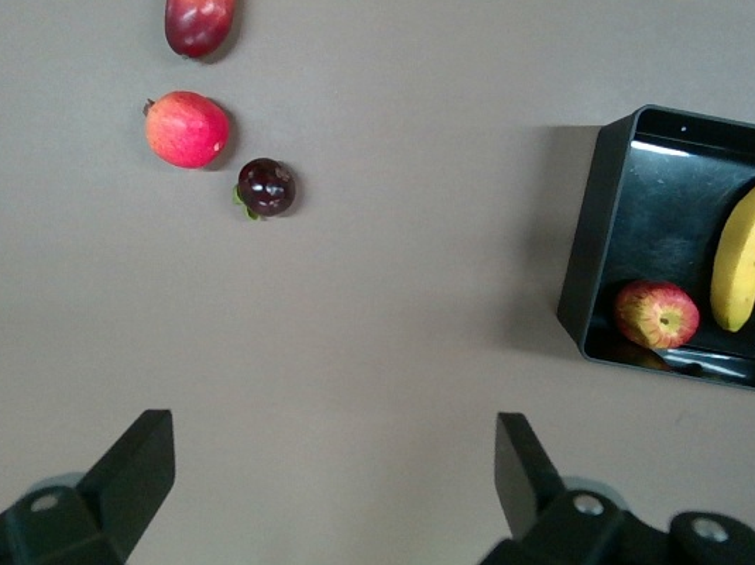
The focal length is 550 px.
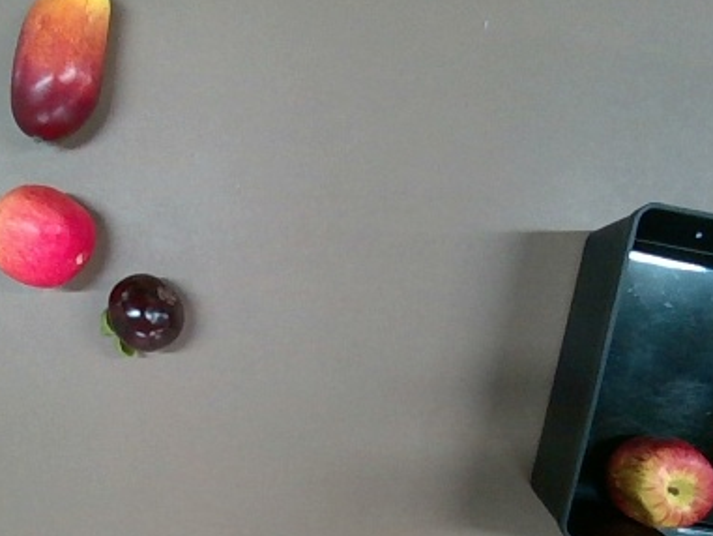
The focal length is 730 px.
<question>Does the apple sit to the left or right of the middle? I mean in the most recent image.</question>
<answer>Right.</answer>
